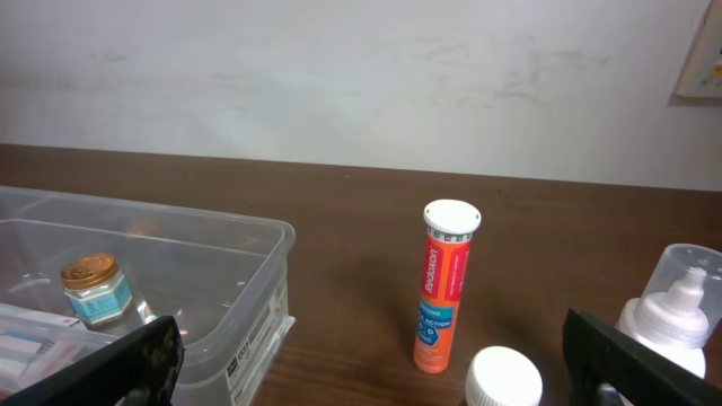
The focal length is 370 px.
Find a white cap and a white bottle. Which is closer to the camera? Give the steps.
White cap: at (502, 378), depth ≈ 15.1 cm
White bottle: at (670, 317), depth ≈ 18.1 cm
Depths: 15.1 < 18.1
Closer: white cap
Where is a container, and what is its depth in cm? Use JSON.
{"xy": [452, 218], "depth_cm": 22.0}
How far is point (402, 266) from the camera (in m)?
0.393
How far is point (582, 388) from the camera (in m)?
0.079
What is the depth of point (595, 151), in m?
0.548
